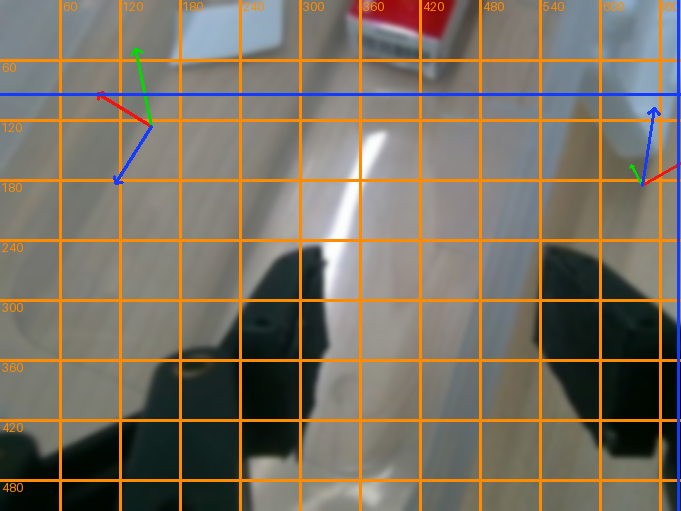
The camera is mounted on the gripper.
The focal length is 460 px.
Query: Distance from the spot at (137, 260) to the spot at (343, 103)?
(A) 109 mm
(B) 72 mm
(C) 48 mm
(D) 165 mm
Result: A
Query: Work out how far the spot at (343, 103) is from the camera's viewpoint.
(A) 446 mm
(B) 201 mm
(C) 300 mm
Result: B
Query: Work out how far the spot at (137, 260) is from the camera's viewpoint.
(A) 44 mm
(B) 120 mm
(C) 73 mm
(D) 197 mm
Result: D
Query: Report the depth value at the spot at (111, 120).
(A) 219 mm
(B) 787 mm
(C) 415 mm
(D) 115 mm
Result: A
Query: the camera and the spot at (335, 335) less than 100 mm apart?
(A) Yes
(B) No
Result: B
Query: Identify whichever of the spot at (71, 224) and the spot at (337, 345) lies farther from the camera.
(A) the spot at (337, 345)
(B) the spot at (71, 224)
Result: B
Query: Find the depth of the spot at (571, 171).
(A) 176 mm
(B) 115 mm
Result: A
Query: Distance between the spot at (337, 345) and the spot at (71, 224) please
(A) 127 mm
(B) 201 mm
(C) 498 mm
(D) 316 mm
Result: A
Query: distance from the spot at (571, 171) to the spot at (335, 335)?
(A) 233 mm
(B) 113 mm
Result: B
